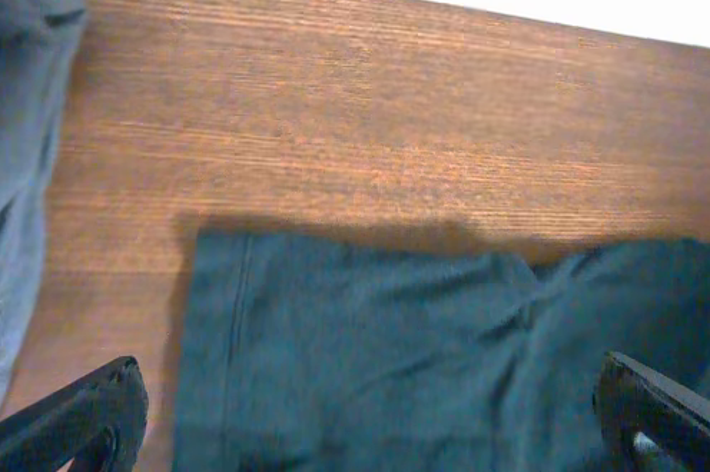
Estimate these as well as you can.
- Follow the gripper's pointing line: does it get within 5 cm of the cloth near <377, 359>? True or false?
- false
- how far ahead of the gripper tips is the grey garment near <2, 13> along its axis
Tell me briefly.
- The grey garment near <2, 13> is 11.1 cm ahead.
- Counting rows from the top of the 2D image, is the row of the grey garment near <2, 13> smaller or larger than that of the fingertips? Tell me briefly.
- The row number is smaller for the grey garment near <2, 13>.
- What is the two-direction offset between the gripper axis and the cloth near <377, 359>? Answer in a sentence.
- It's 0.2 cm to the right and 8.8 cm down in the gripper's frame.
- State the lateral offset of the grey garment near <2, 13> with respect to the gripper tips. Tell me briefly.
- Estimate: 13.4 cm to the left.
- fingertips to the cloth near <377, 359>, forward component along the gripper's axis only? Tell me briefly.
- The cloth near <377, 359>: 9.9 cm.
